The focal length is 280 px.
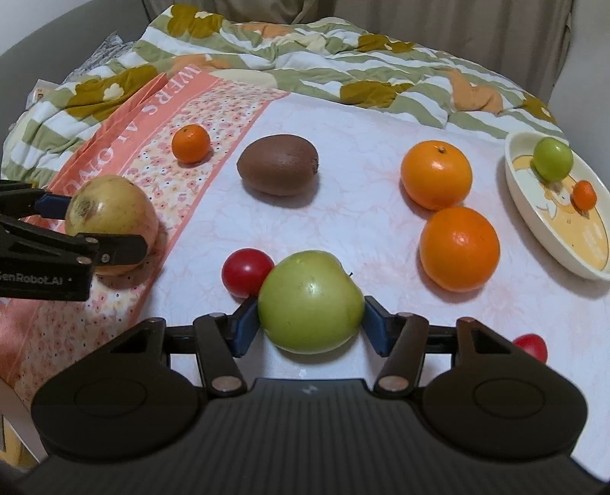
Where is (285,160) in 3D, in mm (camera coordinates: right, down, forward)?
(-17, -53, 199)

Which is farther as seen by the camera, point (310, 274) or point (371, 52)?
point (371, 52)

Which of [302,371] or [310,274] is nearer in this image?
[310,274]

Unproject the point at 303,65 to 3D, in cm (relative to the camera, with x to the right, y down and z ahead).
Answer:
(-1.6, -49.6, 73.0)

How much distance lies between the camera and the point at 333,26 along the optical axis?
3.068ft

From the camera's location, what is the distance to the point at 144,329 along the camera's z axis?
79 millimetres

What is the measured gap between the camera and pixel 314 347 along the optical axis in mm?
118

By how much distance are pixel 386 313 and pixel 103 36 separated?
1.58 meters

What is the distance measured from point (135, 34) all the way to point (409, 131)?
5.213 feet

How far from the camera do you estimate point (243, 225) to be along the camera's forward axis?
0.21m

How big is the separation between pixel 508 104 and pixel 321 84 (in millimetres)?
609

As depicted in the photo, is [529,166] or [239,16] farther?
[239,16]

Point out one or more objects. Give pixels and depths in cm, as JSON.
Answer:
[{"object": "red cherry tomato", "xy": [245, 271], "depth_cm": 15.8}, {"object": "big green apple", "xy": [310, 301], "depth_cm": 11.6}, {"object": "oval dish", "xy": [533, 220], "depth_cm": 18.2}]

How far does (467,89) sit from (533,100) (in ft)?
1.32

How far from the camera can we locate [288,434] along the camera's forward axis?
4.2 centimetres

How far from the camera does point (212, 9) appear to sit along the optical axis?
1.02 metres

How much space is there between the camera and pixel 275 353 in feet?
0.51

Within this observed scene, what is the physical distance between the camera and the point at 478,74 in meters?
0.83
